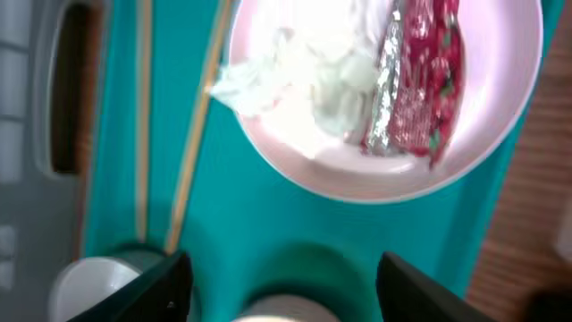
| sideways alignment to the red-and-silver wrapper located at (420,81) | right by 7.6 cm |
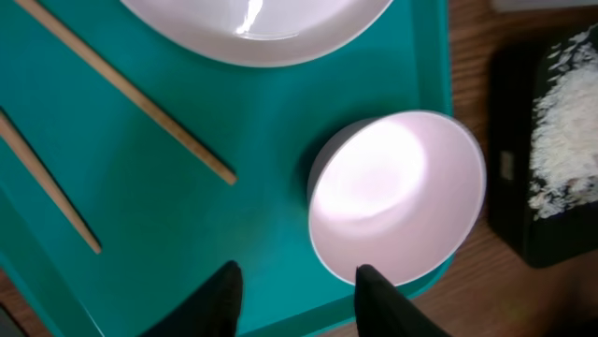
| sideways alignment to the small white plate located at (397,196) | right by 7.6 cm |
